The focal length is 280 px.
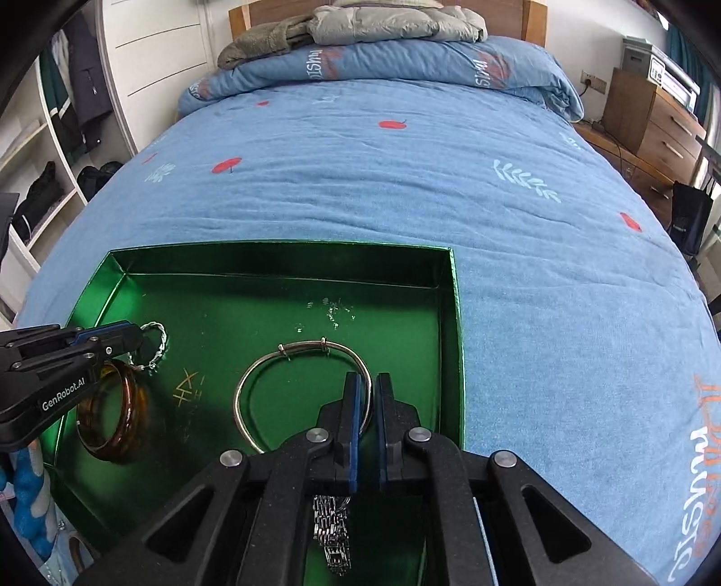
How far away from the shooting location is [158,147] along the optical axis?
48.8 cm

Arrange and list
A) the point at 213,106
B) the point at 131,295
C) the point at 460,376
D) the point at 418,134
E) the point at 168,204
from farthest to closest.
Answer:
1. the point at 213,106
2. the point at 418,134
3. the point at 168,204
4. the point at 131,295
5. the point at 460,376

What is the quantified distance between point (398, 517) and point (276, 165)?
0.352m

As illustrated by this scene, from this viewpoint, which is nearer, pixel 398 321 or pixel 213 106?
pixel 398 321

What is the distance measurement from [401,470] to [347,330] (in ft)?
0.329

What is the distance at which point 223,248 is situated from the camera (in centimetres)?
16.5

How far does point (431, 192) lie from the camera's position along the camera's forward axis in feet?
0.808

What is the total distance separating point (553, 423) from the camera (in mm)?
120

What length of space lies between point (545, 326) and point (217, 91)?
1208 mm

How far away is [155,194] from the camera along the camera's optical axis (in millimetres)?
299

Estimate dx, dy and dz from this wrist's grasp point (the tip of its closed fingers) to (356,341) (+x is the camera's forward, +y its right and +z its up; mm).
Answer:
(24, -7, 18)

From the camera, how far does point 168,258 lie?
0.177m

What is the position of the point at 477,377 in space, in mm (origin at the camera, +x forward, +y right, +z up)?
(141, 60, -38)

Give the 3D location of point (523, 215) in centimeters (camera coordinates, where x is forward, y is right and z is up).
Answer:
(22.9, 15.2, 9.0)

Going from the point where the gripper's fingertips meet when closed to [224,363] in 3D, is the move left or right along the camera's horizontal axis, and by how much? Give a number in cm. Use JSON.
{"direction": "left", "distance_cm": 8.6}

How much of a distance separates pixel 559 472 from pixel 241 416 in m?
0.175

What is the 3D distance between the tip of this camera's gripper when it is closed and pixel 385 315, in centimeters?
4.6

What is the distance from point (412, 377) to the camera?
0.140m

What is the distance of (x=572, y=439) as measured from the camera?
113 mm

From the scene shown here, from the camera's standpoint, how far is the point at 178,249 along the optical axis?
6.62 inches

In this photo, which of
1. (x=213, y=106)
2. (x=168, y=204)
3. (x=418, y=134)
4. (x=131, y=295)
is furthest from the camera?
(x=213, y=106)

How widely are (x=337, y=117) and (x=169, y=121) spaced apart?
1.237 m

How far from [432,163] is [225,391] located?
11.87 inches

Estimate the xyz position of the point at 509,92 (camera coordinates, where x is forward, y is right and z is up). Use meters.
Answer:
(0.617, 0.470, 0.710)

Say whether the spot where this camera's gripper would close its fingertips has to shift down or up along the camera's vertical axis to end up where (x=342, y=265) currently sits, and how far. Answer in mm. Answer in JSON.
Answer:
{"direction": "up", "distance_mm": 62}

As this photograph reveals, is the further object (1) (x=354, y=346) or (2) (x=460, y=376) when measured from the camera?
(1) (x=354, y=346)

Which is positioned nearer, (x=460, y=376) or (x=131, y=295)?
(x=460, y=376)
